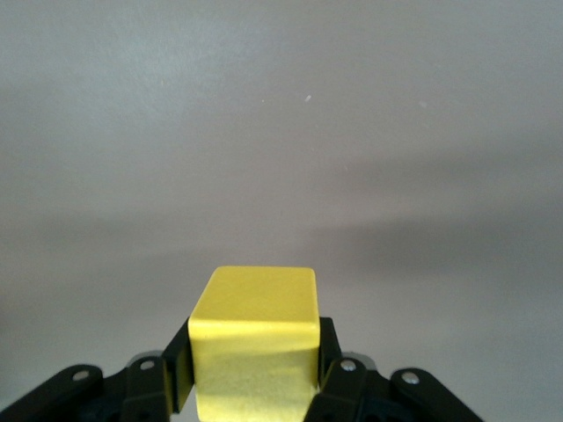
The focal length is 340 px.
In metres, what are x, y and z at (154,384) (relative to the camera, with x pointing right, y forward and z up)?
(-0.040, 0.105, -0.053)

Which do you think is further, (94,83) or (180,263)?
(180,263)

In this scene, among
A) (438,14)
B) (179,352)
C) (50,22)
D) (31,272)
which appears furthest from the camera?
(31,272)

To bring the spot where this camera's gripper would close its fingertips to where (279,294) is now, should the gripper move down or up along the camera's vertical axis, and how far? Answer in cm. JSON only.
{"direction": "up", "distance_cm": 2.6}

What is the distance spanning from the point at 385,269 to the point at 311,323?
0.794ft

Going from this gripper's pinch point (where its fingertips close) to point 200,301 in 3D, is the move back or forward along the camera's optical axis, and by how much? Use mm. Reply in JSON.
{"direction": "back", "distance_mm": 28}

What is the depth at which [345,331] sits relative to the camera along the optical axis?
0.370 m

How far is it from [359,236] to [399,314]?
9.9cm

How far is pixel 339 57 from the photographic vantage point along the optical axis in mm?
289

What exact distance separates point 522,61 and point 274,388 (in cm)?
31.7

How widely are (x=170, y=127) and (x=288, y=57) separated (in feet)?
0.412

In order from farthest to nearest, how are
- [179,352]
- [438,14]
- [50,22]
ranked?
1. [50,22]
2. [438,14]
3. [179,352]

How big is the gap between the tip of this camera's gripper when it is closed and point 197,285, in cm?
21.9

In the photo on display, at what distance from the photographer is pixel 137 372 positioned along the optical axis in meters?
0.111

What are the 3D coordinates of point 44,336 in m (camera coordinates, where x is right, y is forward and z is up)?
(-0.286, 0.403, -0.148)

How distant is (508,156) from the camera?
0.991 feet

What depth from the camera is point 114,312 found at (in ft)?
1.264

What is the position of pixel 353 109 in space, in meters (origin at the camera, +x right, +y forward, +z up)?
(0.061, 0.300, 0.091)

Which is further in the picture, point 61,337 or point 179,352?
point 61,337

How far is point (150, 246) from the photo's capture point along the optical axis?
35.7 cm

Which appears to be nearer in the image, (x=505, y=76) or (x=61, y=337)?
(x=505, y=76)

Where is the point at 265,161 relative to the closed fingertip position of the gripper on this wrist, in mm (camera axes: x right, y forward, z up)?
(-7, 157, 108)

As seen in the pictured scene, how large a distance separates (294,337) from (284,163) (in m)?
0.219

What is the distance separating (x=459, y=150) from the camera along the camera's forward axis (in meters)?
0.304

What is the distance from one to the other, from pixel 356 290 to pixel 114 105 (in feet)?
0.979

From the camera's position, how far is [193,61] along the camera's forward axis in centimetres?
29.9

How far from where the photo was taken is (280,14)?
28.3 centimetres
